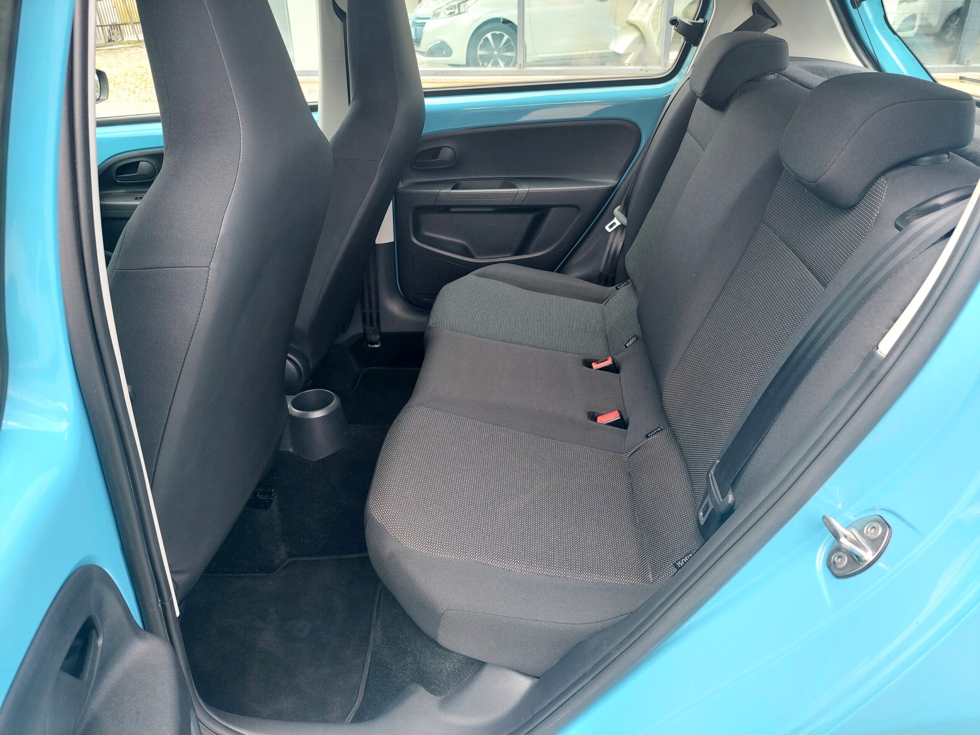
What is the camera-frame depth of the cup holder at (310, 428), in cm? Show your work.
Edges: (315, 388), (315, 460)
Real size across the line of sight ≈ 14.4 cm
Size in pixels = 460 − 388 = 72 px
Focal length ≈ 710 px
Distance from the camera = focal length × real size / size in pixels = 710 × 14.4 / 72 = 142.0 cm
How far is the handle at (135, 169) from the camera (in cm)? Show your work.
Edges: (114, 173), (156, 170)
Real size across the line of sight ≈ 11.0 cm
Size in pixels = √((156 − 114)² + (173 − 170)²) = 42 px
Distance from the camera = focal length × real size / size in pixels = 710 × 11.0 / 42 = 186.0 cm
